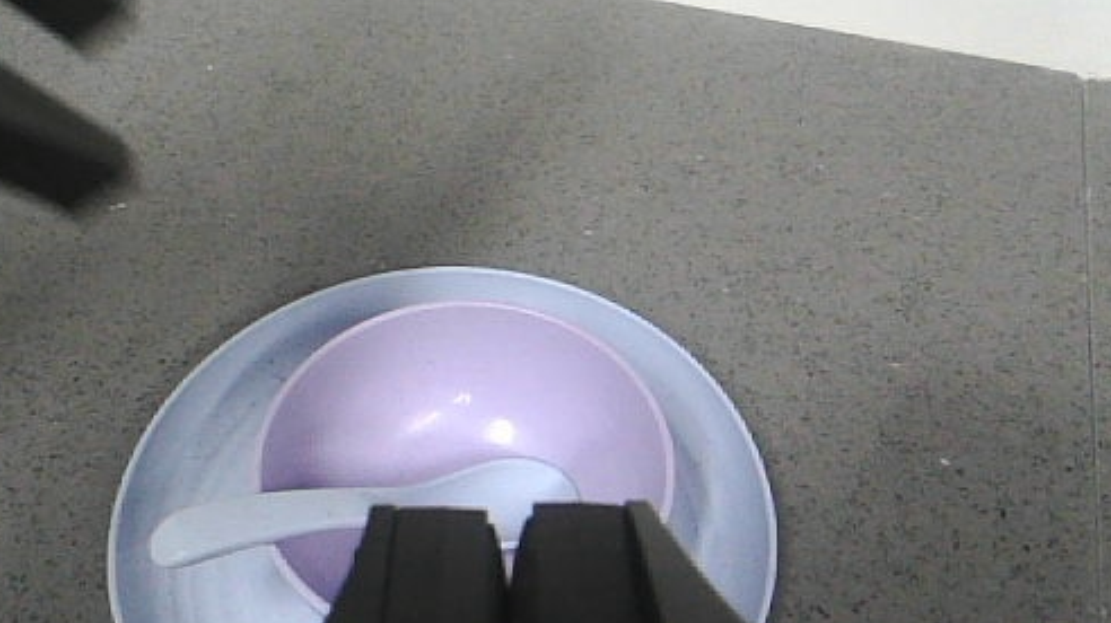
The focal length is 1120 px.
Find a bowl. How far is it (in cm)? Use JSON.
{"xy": [430, 391], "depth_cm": 41.1}
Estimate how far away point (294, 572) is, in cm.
32.6
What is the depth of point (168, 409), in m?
0.404
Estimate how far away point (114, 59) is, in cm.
61.2
